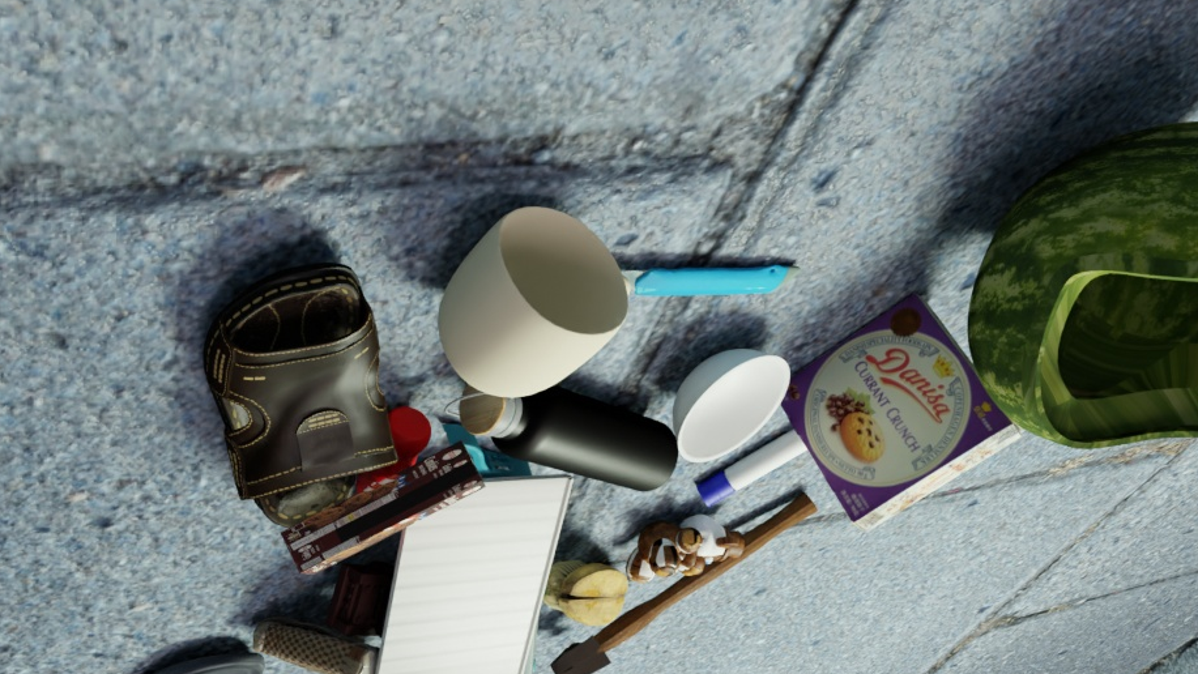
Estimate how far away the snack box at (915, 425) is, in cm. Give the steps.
Opposite edges: (813, 459), (967, 356)
Actual span parallel to the image plane ~ 15.5 cm
Span in the image = sqrt((967 - 813)**2 + (459 - 356)**2) = 185 px
Focal length ~ 1200 px
Distance from the camera = focal length * actual span / span in the image = 1200 * 15.5 / 185 = 100.5 cm
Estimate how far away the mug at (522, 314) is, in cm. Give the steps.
Opposite edges: (598, 237), (459, 376)
Actual span parallel to the image plane ~ 12.4 cm
Span in the image = sqrt((598 - 459)**2 + (376 - 237)**2) = 197 px
Distance from the camera = focal length * actual span / span in the image = 1200 * 12.4 / 197 = 75.5 cm
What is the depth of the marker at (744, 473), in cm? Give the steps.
Opposite edges: (700, 496), (801, 440)
Actual span parallel to the image plane ~ 10.9 cm
Span in the image = sqrt((801 - 700)**2 + (496 - 440)**2) = 115 px
Distance from the camera = focal length * actual span / span in the image = 1200 * 10.9 / 115 = 113.7 cm
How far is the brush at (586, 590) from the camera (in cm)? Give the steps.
Opposite edges: (547, 582), (624, 601)
Actual span parallel to the image plane ~ 7.6 cm
Span in the image = sqrt((624 - 547)**2 + (601 - 582)**2) = 79 px
Distance from the camera = focal length * actual span / span in the image = 1200 * 7.6 / 79 = 115.4 cm
